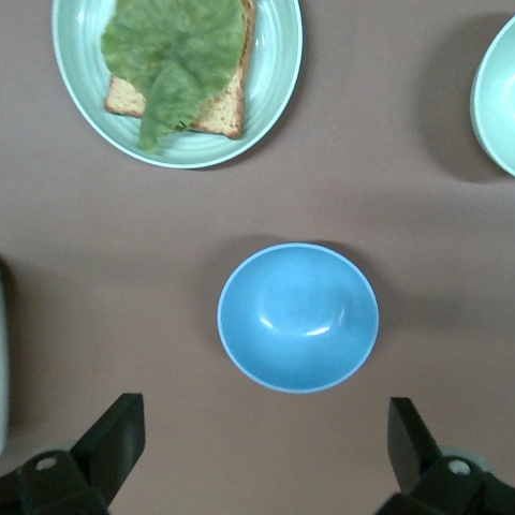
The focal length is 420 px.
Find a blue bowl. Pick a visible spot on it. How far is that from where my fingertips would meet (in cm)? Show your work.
Where the fingertips would meet: at (267, 419), depth ≈ 16.4 cm
Blue bowl: at (297, 308), depth ≈ 39.6 cm
Forward = object depth − fingertip depth = 39.6 − 16.4 = 23.2 cm
Right of the fingertips ≈ 1.5 cm
Down from the fingertips ≈ -1.8 cm
Straight-line distance = √(forward² + right² + down²) = √(23.2² + 1.5² + (-1.8)²) = 23.3 cm
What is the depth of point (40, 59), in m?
0.36
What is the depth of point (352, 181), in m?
0.37
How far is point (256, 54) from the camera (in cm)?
34.6
